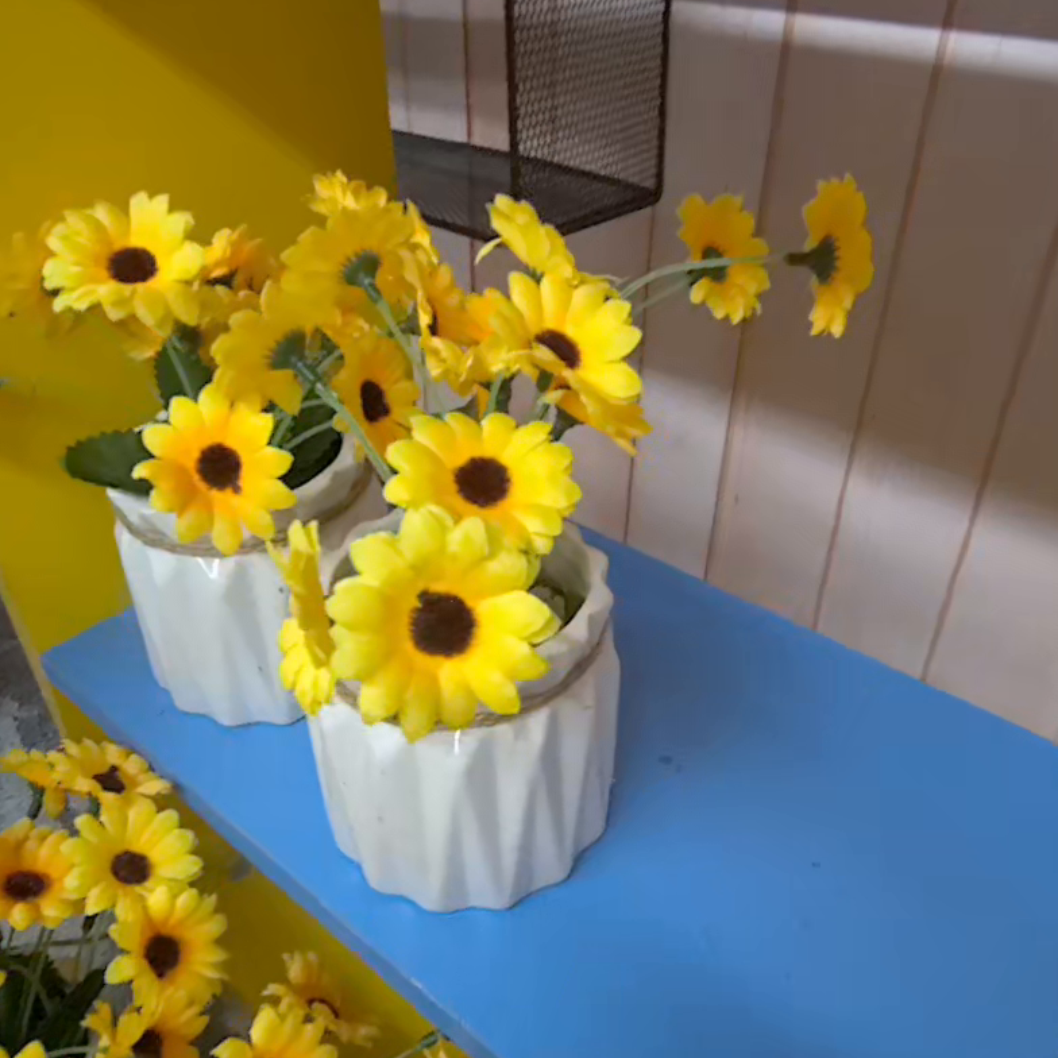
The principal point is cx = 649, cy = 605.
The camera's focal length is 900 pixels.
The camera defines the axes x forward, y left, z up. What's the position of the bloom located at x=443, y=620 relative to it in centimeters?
(15.7, 2.9, -0.4)
